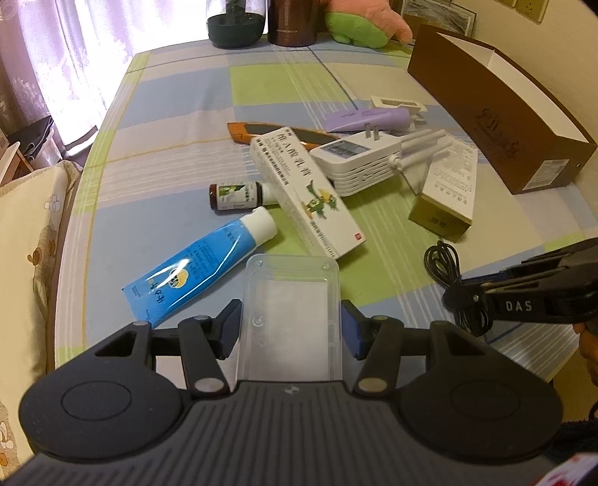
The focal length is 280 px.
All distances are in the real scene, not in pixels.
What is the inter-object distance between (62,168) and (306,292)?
3.134ft

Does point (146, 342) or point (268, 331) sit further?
point (268, 331)

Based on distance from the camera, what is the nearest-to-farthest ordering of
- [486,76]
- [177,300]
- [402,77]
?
[177,300]
[486,76]
[402,77]

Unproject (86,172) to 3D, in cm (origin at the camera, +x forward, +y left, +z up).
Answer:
(27.7, 26.1, 8.3)

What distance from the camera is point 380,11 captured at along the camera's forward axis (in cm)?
42.7

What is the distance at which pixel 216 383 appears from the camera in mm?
62

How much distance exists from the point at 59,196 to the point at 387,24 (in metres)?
0.99

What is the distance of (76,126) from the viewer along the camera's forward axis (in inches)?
49.09

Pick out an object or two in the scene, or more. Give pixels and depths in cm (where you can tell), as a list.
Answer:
- small brown bottle [234,196]: 24.1 cm
- white router [359,161]: 23.6 cm
- cable [443,262]
- clear plastic box [292,295]
- blue tube [202,269]: 21.1 cm
- open brown cardboard box [497,112]: 28.8 cm

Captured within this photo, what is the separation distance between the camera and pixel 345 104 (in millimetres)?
377

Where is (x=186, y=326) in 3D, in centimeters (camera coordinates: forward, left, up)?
(9.5, 3.9, -3.3)

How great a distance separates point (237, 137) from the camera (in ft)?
0.99

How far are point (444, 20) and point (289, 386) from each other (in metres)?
0.83

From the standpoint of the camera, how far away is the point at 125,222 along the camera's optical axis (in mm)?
244

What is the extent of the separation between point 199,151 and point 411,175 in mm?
249

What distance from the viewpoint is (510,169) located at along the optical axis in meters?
0.30

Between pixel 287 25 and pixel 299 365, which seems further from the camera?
pixel 287 25

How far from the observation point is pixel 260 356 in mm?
130
